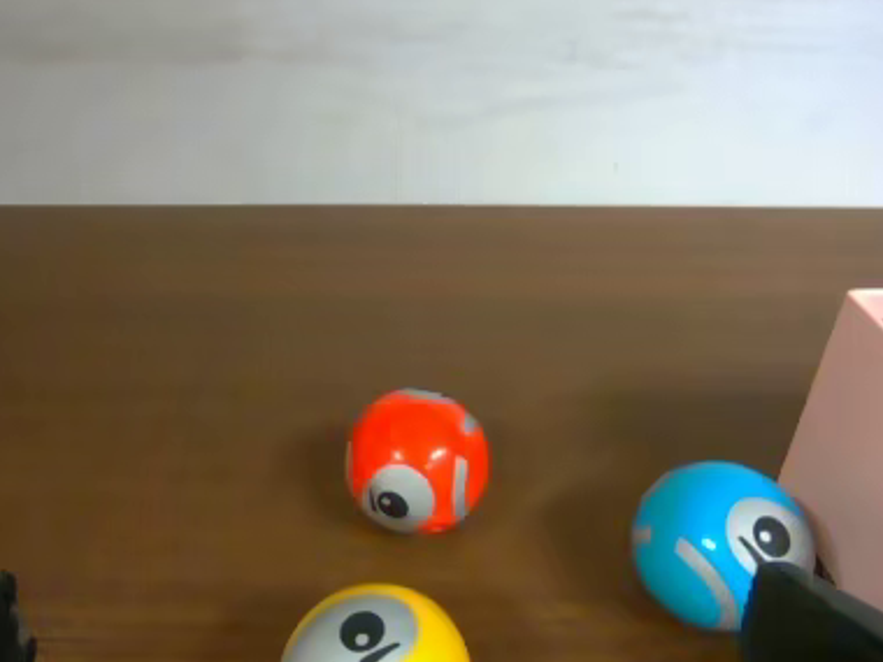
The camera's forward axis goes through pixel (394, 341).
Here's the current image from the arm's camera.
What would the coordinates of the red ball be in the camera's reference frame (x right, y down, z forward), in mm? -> 10, 41, 291
